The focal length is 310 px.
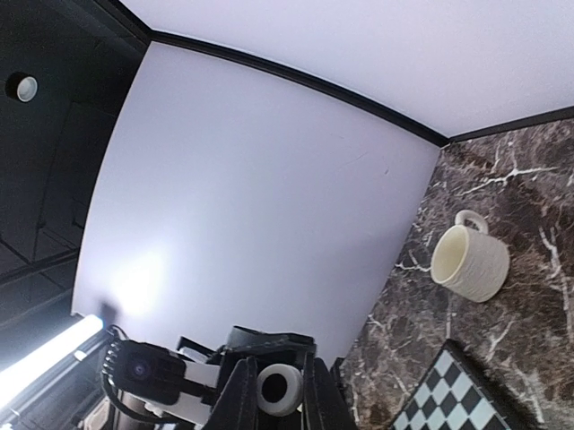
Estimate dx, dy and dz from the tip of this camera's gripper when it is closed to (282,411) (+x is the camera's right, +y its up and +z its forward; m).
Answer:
(0.000, 0.003, -0.027)

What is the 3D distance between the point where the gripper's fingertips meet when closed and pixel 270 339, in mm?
77

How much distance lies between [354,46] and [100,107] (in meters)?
3.229

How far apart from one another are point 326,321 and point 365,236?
0.277 meters

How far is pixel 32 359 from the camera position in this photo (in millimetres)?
539

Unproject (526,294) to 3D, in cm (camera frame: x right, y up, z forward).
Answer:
(31.6, -10.0, 29.4)

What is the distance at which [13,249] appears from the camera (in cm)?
219.9

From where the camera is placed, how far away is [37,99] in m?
1.972

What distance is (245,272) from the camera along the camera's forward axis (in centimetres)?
86.5

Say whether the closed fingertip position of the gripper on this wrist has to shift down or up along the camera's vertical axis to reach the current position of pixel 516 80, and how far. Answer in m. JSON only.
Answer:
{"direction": "up", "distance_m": 0.258}

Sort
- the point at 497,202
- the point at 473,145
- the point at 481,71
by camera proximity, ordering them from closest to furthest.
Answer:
the point at 481,71, the point at 497,202, the point at 473,145

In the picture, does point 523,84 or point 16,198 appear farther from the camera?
point 16,198

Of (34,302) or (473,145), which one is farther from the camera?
(34,302)

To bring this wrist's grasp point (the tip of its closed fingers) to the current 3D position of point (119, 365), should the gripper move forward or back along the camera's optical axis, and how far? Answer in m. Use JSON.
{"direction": "forward", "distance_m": 0.068}

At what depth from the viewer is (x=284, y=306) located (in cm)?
86.8

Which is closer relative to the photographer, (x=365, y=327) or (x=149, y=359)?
(x=149, y=359)

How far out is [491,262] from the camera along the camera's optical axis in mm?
347

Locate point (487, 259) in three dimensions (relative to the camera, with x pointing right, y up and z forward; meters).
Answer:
(0.283, -0.059, 0.349)

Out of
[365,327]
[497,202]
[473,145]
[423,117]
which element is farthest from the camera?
[365,327]

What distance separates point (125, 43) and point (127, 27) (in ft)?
1.288

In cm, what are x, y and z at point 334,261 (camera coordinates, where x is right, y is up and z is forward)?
(15.7, -12.8, 84.7)

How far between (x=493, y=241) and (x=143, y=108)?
0.927 metres

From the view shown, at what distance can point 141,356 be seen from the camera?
174mm

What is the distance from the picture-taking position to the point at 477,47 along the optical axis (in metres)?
0.326

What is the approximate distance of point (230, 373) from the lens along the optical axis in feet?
0.617

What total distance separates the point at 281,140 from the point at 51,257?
3.294 metres

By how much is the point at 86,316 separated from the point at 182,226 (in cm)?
51.7
